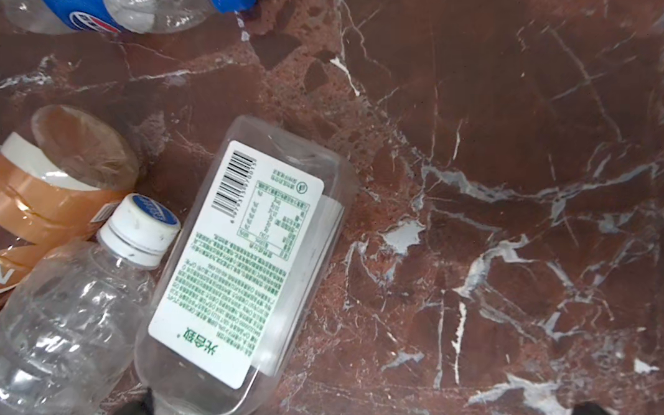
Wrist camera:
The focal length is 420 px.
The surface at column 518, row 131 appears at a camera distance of 8 in.
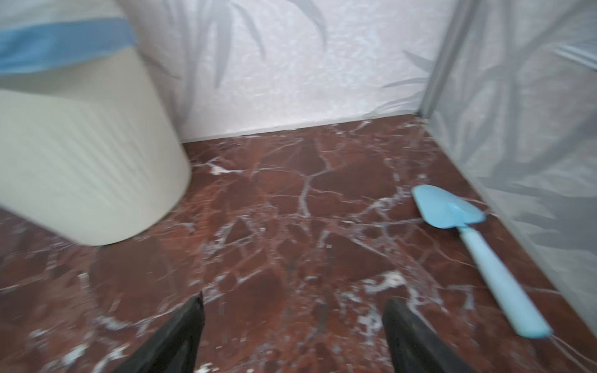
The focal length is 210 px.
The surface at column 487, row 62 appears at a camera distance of 14 in.
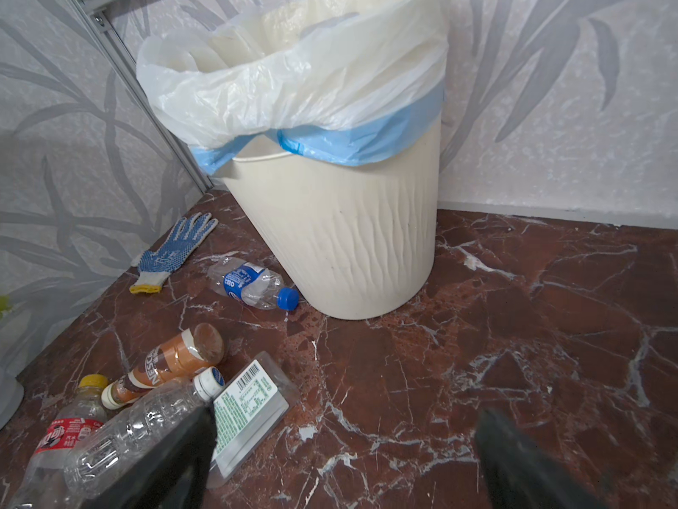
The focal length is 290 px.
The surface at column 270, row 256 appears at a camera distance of 21 in.
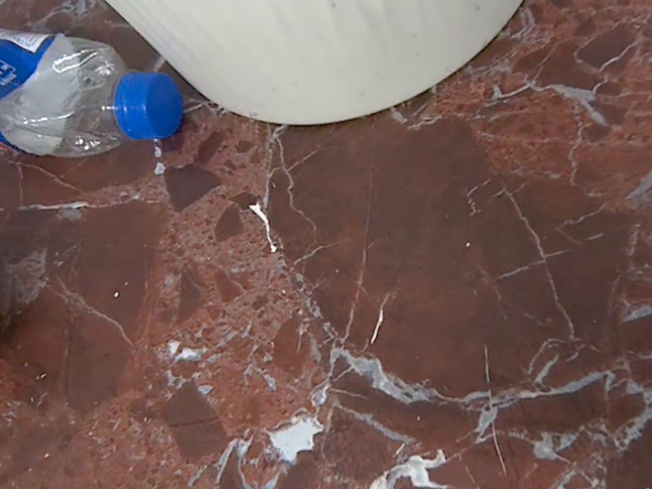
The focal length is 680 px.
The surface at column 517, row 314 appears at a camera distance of 10 in.
